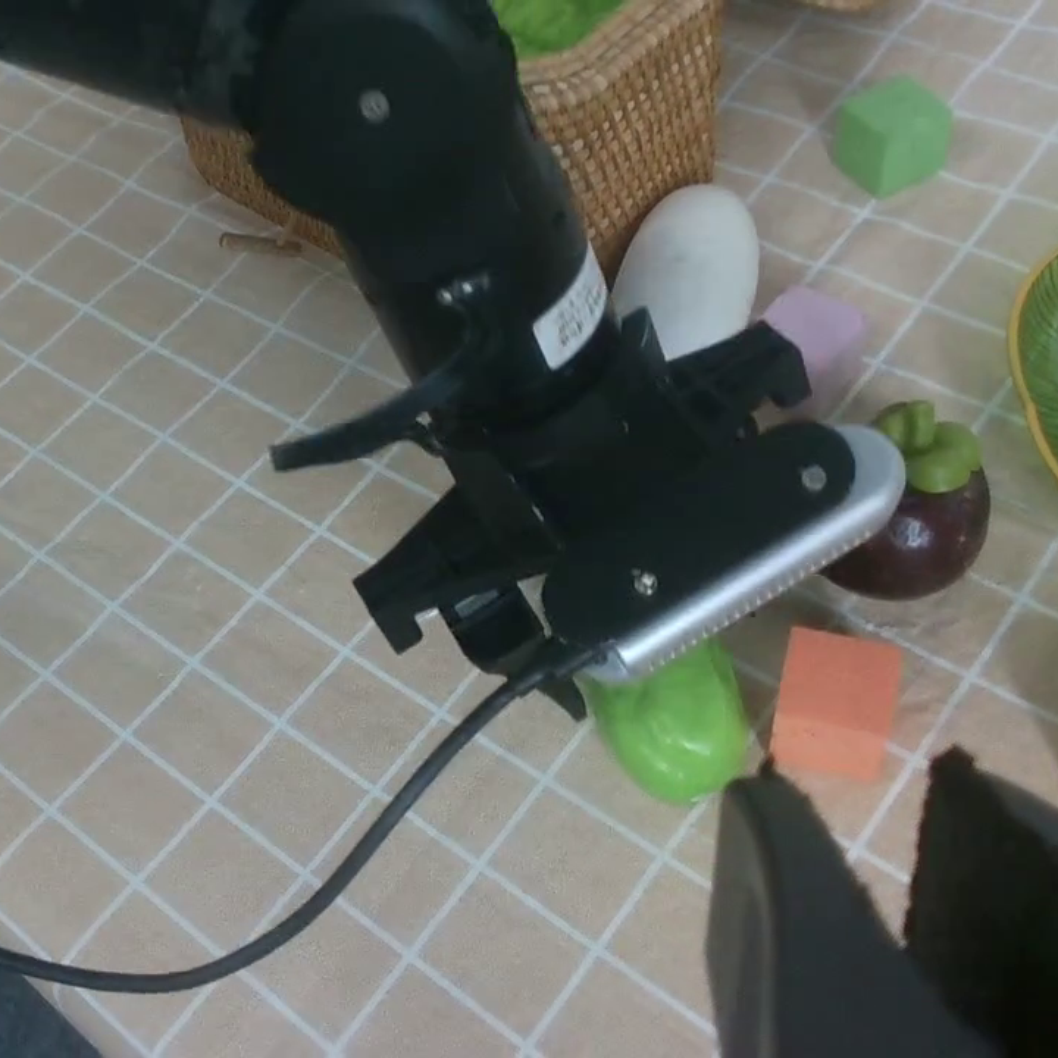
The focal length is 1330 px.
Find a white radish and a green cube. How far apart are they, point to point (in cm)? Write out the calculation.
White radish: at (691, 265), depth ≈ 54.4 cm
Green cube: at (892, 131), depth ≈ 59.5 cm
Gap across the image ≈ 12.4 cm
Depth gap = 59.5 - 54.4 = 5.1 cm
Distance = √(gap across the image² + depth gap²) = √(12.4² + 5.1²) = 13.4 cm
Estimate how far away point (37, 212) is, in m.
0.736
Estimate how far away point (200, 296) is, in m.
0.670
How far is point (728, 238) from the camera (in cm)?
55.2
